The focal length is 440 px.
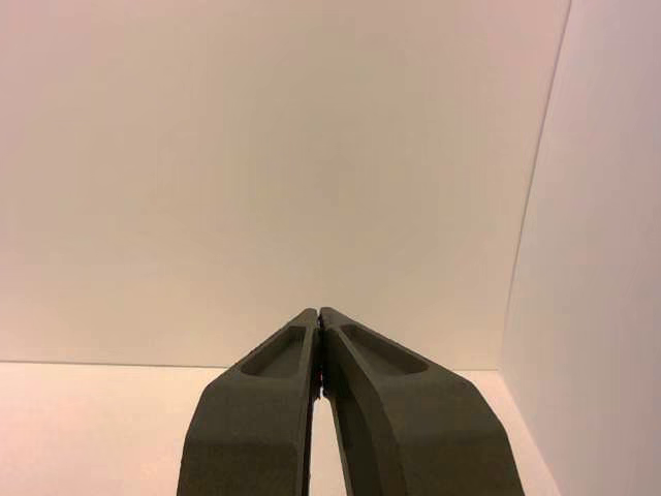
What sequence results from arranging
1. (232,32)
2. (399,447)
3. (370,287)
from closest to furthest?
(399,447) → (232,32) → (370,287)

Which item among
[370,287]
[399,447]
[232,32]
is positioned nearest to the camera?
[399,447]

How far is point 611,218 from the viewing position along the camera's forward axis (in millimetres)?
464

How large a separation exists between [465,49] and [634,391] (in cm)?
40.1

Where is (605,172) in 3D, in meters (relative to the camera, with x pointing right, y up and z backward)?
(0.279, 0.077, -0.472)

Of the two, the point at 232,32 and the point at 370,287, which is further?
the point at 370,287

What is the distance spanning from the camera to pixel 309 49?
0.51 meters

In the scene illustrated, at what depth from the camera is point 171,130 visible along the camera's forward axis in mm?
531

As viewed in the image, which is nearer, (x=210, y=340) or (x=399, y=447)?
(x=399, y=447)

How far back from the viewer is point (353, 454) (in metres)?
0.10

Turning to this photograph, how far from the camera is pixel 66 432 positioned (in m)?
0.53

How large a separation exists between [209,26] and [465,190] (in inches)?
14.73

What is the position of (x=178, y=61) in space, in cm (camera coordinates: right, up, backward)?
(-18.0, 22.1, -50.4)

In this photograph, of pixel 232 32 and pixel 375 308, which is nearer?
pixel 232 32

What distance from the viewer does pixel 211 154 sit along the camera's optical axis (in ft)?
1.79

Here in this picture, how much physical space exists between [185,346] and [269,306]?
0.489 feet

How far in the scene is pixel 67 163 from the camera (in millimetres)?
539

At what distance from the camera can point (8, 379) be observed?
0.61 meters

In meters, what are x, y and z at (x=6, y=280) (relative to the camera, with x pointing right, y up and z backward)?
(-0.472, -0.047, -0.596)

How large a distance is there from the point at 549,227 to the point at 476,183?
10.2 centimetres

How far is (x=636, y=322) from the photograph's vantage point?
436 mm

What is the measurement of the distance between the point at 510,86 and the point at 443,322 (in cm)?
32.8

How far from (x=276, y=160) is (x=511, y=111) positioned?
29.6cm
